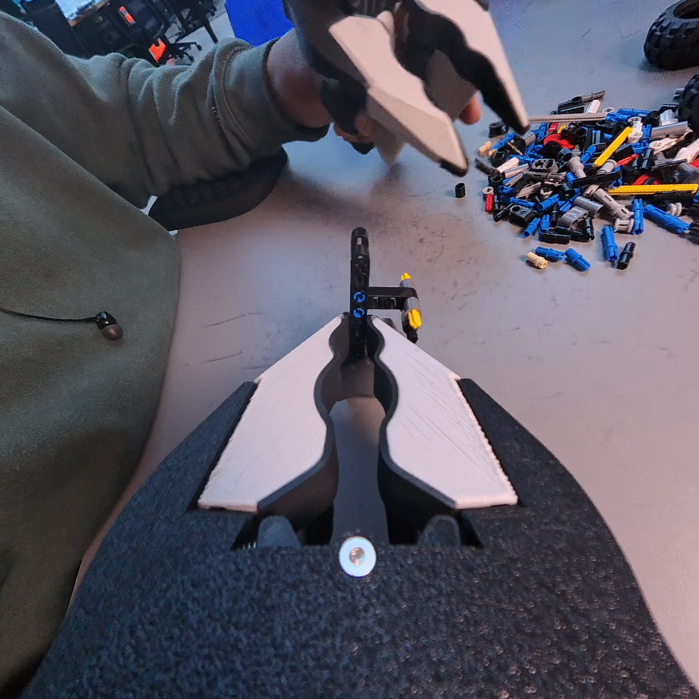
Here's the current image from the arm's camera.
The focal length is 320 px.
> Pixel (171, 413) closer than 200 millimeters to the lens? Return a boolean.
false
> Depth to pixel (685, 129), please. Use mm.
approx. 183 millimeters
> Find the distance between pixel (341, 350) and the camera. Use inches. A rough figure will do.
approx. 5 inches
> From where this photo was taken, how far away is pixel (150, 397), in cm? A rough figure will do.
approx. 25 centimeters
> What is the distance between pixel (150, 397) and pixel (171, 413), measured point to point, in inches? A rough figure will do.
approx. 1 inch
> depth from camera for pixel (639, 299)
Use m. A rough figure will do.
approx. 0.16 meters
